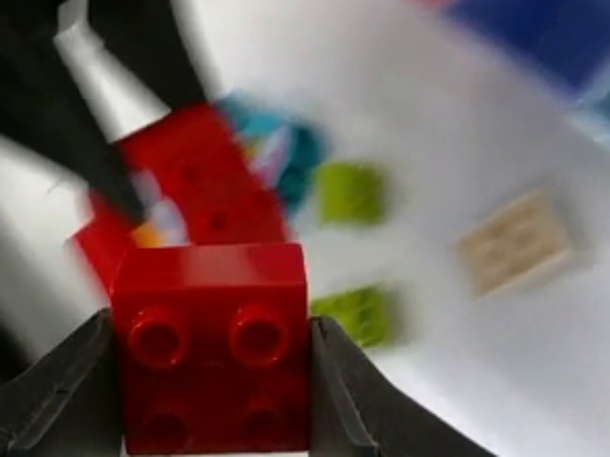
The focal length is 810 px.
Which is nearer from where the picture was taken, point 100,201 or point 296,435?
point 296,435

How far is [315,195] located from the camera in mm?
430

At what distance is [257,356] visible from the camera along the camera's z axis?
0.418ft

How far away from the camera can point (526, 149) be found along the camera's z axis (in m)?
0.38

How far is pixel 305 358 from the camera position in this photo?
13.0cm

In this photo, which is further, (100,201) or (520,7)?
(520,7)

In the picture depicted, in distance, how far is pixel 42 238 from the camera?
2.062 ft

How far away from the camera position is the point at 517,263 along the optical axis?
0.37m

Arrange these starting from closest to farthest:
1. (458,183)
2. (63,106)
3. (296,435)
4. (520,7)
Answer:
(296,435) < (63,106) < (520,7) < (458,183)

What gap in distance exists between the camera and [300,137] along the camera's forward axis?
460mm

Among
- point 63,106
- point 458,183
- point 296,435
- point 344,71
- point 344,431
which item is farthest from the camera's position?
point 344,71

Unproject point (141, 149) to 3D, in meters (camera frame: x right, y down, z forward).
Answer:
(-0.050, -0.024, 0.246)

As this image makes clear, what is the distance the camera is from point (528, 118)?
37.9cm

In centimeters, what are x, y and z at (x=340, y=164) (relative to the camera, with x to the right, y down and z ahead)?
(1.7, -3.3, 42.3)

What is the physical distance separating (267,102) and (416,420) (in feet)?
1.32

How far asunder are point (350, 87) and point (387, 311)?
0.12m

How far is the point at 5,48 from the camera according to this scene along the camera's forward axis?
0.22 m

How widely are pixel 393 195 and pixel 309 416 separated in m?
0.30

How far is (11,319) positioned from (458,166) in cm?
41.3

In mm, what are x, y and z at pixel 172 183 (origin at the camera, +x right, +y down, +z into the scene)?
(-40, -14, 244)

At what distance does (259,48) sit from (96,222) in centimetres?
25.7

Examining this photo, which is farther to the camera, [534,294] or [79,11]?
[534,294]

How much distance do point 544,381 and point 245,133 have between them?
0.21 meters
